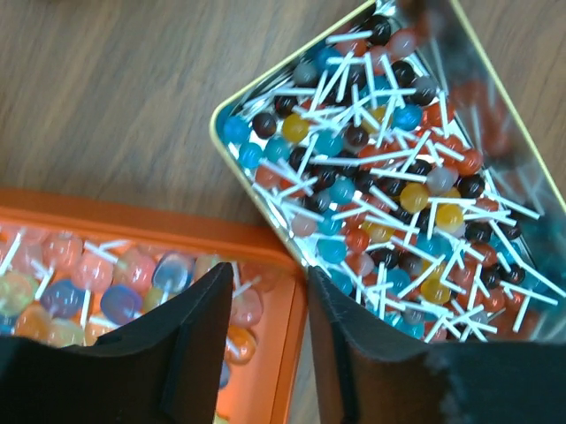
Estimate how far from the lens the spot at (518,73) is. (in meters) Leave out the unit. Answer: 0.196
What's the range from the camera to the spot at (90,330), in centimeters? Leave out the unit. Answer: 19.4
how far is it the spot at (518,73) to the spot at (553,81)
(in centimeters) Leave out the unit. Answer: 2.2
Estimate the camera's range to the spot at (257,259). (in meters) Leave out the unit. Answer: 0.150
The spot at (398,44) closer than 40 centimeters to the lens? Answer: yes
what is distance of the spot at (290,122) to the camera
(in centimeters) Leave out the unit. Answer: 17.8
